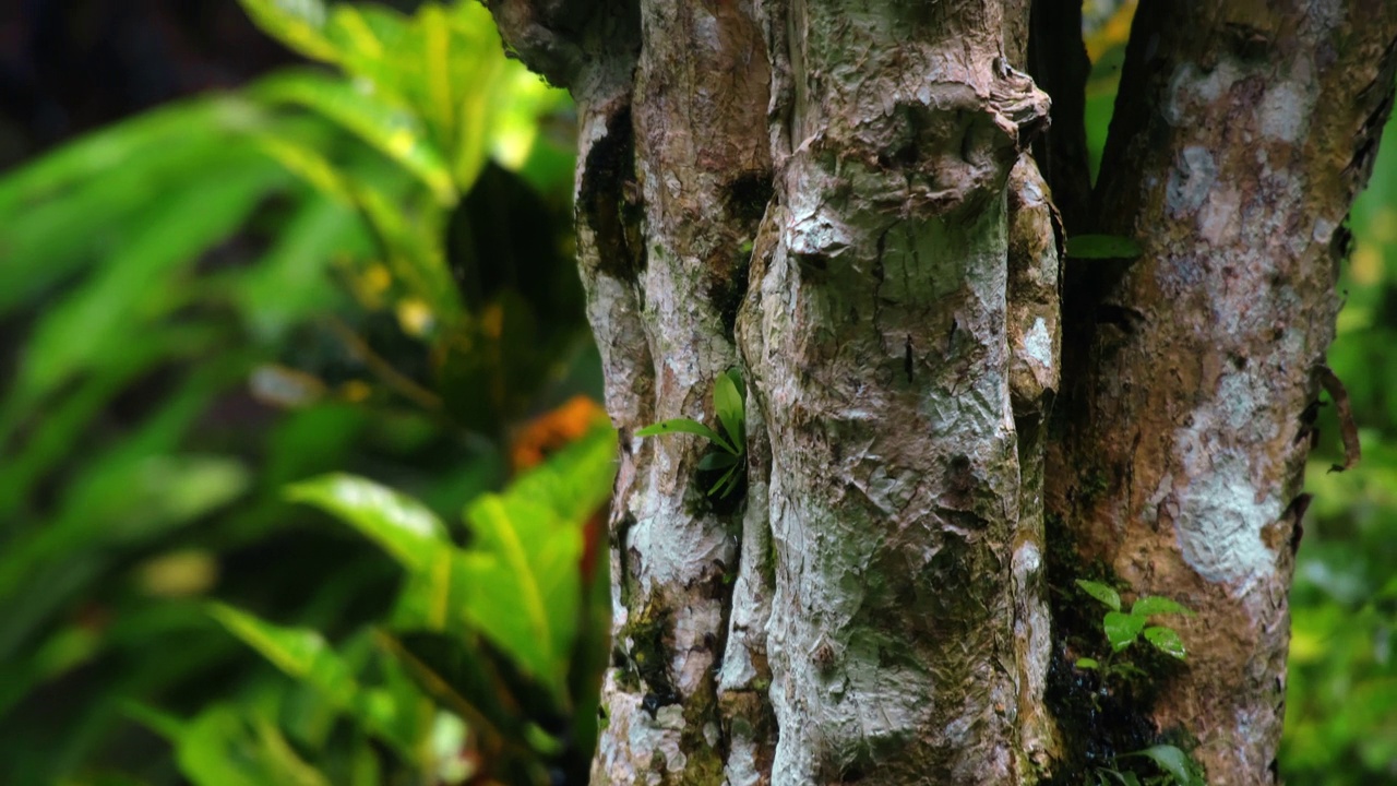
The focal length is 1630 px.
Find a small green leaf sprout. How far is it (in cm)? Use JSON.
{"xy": [719, 442], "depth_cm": 71.4}
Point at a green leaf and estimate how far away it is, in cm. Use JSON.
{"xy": [318, 670], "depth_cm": 112.1}
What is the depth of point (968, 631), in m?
0.67
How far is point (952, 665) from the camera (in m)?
0.68
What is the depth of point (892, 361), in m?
0.64
